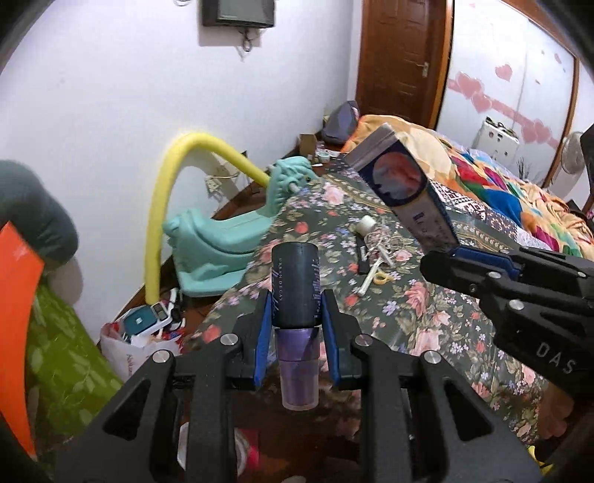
Order the floral bedspread seen at column 427, row 323 and the filled white bag seen at column 130, row 346 by distance to the camera: which is closest?
Answer:
The floral bedspread
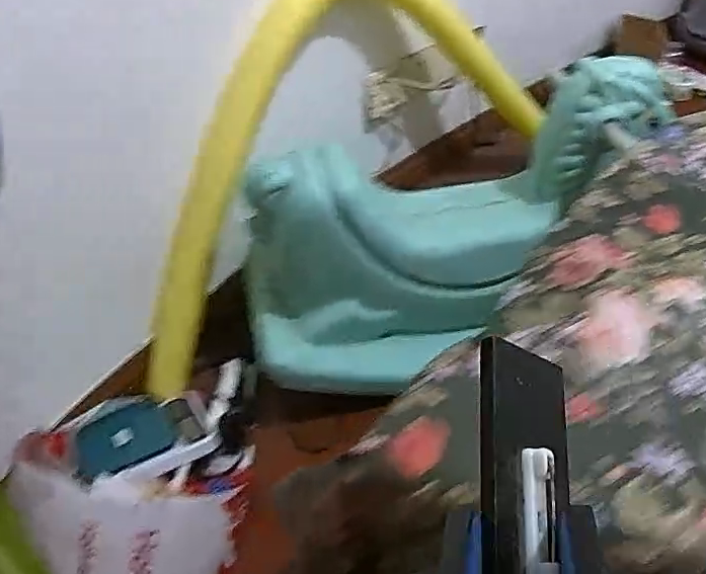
Order the spot at column 653, row 282 and the small white clip seen at column 537, row 517 by distance to the camera: which is closest?
Answer:
The small white clip seen at column 537, row 517
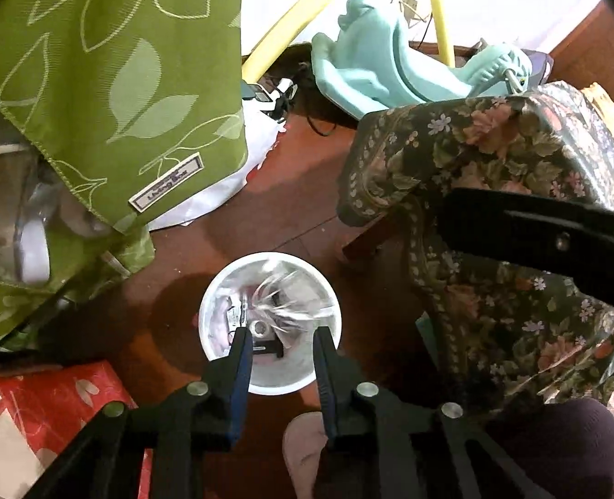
Order the green leaf-print bag seen at column 101, row 85 and the small white trash bin seen at column 284, row 383 by distance to the camera: which is closest?
Answer:
The green leaf-print bag
